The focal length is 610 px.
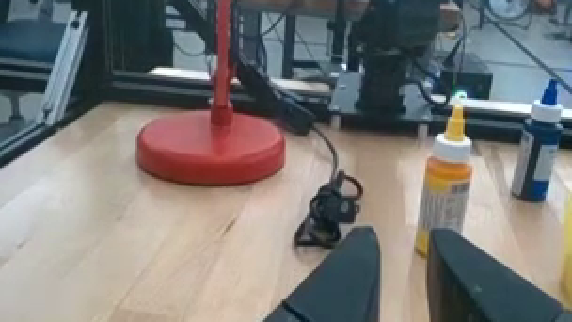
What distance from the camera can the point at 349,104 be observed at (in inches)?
30.09

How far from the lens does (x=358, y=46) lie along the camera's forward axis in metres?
0.744

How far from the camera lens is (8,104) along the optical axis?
796 mm

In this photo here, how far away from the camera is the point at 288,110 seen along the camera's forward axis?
741 millimetres

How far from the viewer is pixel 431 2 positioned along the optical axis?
2.259 ft

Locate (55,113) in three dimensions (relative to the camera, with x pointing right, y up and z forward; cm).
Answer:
(-25.9, 5.3, 72.1)

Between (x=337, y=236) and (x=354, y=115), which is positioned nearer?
(x=337, y=236)

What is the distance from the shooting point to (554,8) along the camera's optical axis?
12.501 feet

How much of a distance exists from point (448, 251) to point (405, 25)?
63.1cm

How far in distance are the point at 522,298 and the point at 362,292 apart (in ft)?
0.068

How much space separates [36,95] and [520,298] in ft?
2.627

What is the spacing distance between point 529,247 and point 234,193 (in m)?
0.272

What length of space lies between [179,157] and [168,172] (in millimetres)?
20

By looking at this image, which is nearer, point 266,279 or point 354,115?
point 266,279

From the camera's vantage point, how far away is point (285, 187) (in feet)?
1.958

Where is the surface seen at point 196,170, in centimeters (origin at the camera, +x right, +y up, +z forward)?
(-8.2, -0.9, 58.4)

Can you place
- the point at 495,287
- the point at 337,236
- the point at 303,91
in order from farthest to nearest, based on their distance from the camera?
the point at 303,91
the point at 337,236
the point at 495,287

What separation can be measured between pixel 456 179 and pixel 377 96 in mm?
324

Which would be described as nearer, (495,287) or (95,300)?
(495,287)

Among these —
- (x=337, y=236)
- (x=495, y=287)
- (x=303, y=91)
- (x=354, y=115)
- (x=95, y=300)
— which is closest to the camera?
(x=495, y=287)

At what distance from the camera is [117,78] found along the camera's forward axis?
0.831 m

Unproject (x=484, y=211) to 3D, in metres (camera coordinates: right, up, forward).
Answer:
(0.189, -0.048, 0.562)

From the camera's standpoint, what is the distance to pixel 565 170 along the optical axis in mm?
671
